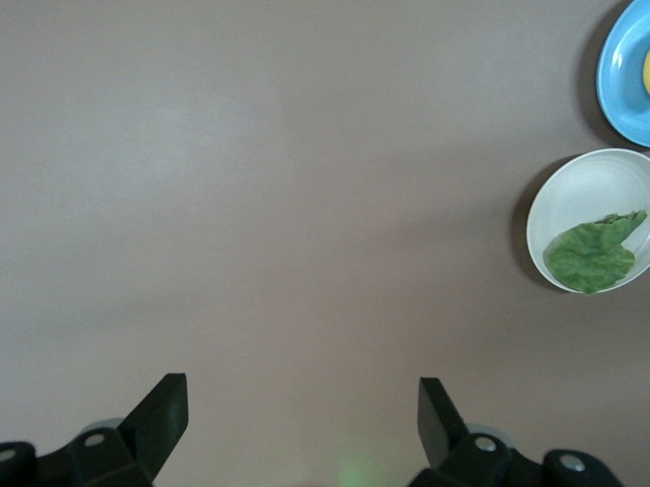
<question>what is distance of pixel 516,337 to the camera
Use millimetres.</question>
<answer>It's roughly 594 millimetres from the lens.</answer>
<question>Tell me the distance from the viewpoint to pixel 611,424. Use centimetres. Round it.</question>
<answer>64 centimetres, roughly.</answer>
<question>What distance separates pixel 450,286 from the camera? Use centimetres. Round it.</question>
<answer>It's 57 centimetres away.</answer>
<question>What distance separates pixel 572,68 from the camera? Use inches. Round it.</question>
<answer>20 inches, roughly.</answer>
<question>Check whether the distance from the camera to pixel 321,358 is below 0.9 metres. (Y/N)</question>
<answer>Y</answer>
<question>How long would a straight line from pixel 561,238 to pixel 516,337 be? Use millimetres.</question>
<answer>It's about 161 millimetres.</answer>
